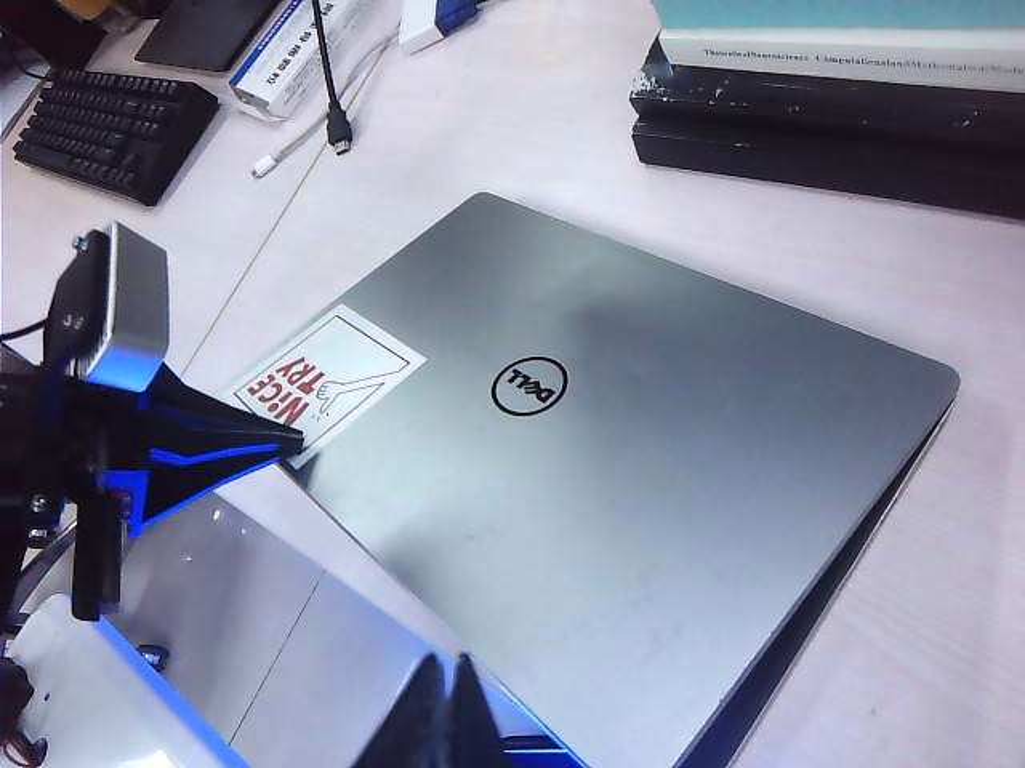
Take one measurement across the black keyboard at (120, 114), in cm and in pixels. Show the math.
True size ≈ 13.2 cm
Edge pixels: (97, 185), (134, 76)
Size in pixels = √((134 - 97)² + (185 - 76)²) = 115 px
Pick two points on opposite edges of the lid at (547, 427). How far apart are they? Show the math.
True size ≈ 32.1 cm
Edge pixels: (343, 302), (827, 600)
Size in pixels = √((827 - 343)² + (600 - 302)²) = 568 px
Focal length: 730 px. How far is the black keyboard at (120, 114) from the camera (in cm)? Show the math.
Distance = focal length × true size / size in pixels = 730 × 13.2 / 115 = 83.8 cm
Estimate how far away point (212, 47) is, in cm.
82.7
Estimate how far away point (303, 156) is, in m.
0.666
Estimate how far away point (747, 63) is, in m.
0.397
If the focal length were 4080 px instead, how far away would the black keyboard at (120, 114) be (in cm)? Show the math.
Distance = focal length × true size / size in pixels = 4080 × 13.2 / 115 = 468.3 cm
